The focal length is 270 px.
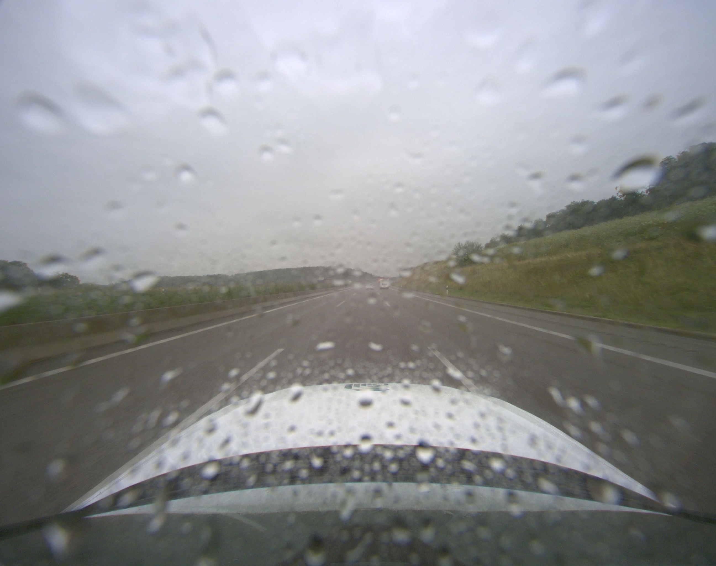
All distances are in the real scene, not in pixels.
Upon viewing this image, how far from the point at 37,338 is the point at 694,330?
53.4ft

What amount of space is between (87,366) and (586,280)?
862 inches

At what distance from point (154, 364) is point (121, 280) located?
5233 millimetres

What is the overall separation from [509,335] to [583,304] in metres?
10.2

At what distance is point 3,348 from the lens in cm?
516

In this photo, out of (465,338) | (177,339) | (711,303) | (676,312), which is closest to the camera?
(465,338)

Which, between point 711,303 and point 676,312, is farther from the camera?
point 676,312

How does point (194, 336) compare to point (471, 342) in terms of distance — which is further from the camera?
point (194, 336)

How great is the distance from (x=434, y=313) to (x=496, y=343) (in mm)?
6501

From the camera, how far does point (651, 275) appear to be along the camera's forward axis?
12710 mm

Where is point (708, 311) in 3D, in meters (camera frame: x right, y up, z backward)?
(11.85, -1.00, -9.18)

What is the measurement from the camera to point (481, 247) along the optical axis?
52.9m

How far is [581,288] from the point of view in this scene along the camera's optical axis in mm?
15882

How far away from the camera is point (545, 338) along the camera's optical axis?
6873 millimetres

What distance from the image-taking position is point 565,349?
5752 millimetres

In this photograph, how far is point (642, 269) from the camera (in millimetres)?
13095

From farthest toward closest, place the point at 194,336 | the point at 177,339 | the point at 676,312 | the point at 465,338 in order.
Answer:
the point at 676,312 > the point at 194,336 > the point at 177,339 > the point at 465,338

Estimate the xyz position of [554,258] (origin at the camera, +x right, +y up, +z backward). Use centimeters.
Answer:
(1692, 198, -2365)

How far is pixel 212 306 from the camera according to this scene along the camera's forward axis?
40.1ft

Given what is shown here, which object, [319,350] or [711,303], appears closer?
[319,350]

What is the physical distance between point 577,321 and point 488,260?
144ft

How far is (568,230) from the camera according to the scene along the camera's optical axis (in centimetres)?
4154

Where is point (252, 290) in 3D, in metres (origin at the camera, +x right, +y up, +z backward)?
(-7.40, -0.62, -18.01)
